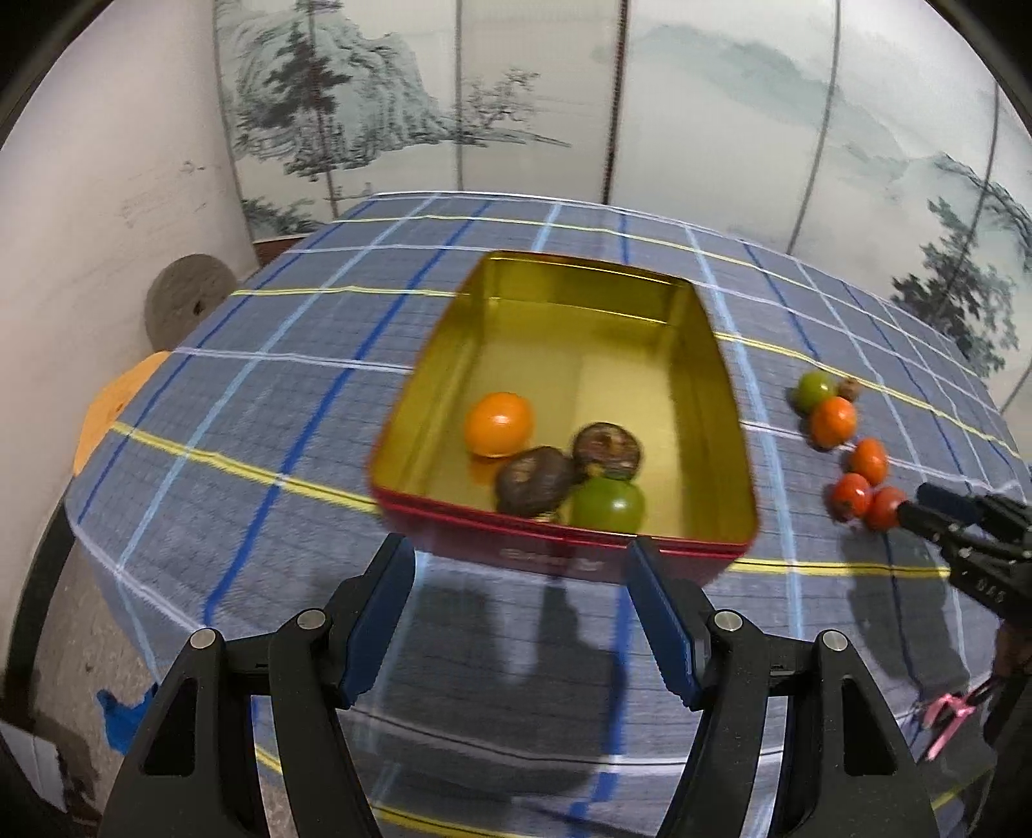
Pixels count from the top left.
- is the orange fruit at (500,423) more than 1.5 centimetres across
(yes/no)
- Yes.
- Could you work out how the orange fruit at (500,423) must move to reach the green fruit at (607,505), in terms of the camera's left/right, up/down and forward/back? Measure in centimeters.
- 5.0 centimetres to the right, 3.8 centimetres down and 3.2 centimetres back.
